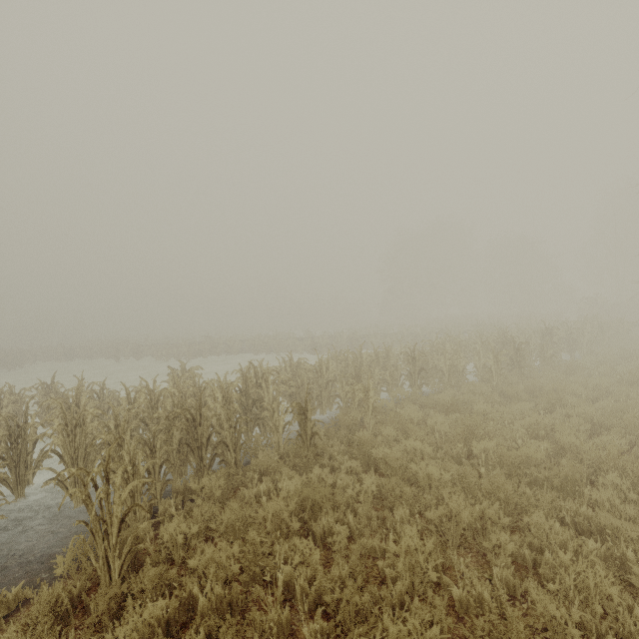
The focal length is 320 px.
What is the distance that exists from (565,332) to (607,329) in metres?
3.68

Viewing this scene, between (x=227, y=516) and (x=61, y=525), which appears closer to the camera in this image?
(x=227, y=516)

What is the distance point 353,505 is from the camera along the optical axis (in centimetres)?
504

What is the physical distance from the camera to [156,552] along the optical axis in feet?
13.8

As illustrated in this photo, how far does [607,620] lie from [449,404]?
573cm

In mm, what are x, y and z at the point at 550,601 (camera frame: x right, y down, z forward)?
(2276, 2778, 3146)

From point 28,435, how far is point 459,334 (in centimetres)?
1684

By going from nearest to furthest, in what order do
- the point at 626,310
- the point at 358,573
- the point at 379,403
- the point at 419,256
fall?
the point at 358,573, the point at 379,403, the point at 626,310, the point at 419,256

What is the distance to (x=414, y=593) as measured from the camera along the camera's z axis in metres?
3.57

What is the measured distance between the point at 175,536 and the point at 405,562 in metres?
2.92

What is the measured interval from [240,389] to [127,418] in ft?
8.46

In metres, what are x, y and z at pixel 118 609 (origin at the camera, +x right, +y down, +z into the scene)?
(-2.24, 3.23, 3.55)

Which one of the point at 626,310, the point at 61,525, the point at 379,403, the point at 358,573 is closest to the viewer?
the point at 358,573

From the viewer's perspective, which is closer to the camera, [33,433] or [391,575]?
[391,575]

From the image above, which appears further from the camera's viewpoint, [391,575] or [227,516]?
[227,516]

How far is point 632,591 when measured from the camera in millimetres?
3465

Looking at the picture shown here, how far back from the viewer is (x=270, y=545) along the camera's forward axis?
4.14 m

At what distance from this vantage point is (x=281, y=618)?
319cm

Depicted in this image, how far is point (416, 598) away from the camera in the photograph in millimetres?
3209
